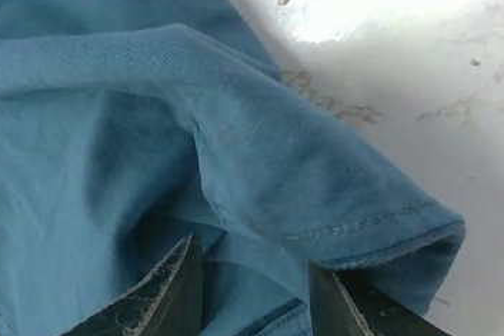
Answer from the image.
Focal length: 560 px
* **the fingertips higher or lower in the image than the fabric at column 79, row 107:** Lower
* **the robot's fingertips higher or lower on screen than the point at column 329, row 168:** Lower
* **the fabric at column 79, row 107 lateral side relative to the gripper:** Left
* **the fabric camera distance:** 7.8 inches
